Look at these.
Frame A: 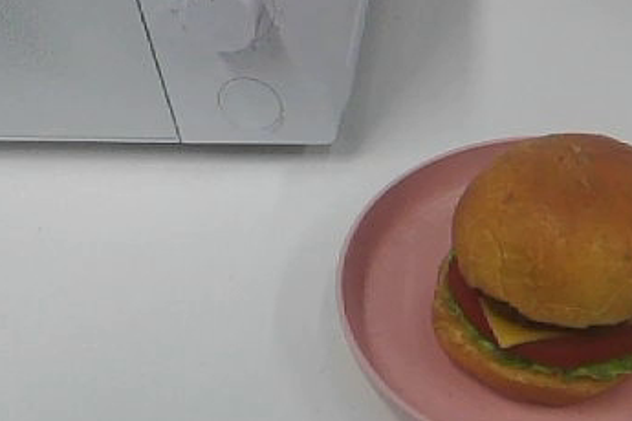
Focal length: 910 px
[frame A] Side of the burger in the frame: right.
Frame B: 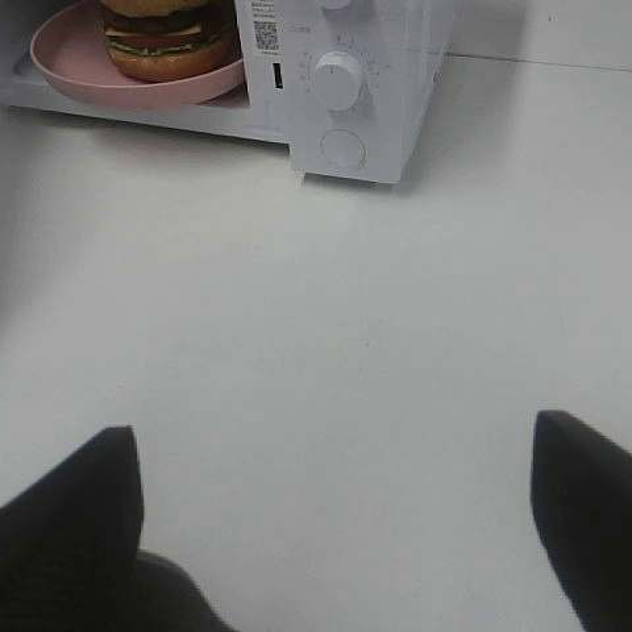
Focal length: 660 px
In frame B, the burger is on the left.
